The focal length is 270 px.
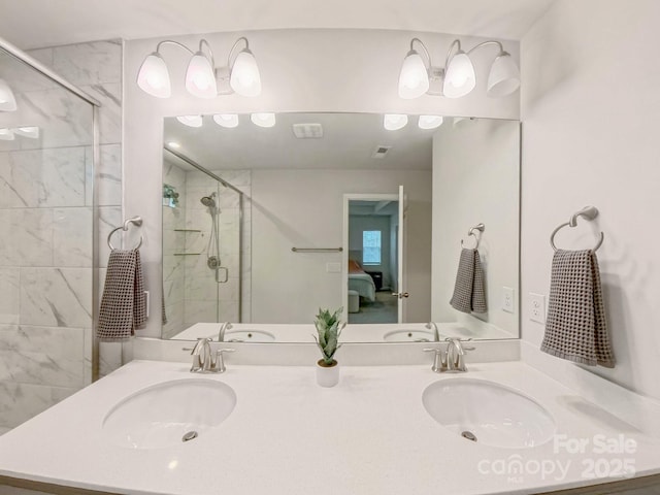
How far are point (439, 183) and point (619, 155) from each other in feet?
1.94

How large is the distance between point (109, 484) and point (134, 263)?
0.81m

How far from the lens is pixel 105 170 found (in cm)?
125

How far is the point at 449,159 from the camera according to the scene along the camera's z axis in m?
1.30

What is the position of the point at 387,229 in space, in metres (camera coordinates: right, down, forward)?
(0.28, -0.09, 1.30)

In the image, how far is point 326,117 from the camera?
4.00 feet

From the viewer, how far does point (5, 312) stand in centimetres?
126

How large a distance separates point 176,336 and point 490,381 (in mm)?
1352

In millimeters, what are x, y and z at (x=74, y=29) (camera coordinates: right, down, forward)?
(-1104, -943, 1165)

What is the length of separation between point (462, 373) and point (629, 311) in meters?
0.57

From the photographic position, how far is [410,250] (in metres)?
1.30

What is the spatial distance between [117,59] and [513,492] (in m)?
2.06

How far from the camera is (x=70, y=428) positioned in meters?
0.77

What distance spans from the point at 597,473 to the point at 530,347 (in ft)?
1.95

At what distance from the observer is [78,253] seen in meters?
1.23

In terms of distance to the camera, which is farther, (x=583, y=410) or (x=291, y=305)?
(x=291, y=305)

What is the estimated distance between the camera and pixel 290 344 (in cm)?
120

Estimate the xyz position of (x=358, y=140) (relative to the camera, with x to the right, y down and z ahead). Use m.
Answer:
(0.13, -0.50, 1.27)

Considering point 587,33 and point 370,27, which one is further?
point 370,27

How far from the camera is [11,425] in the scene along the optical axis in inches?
48.9
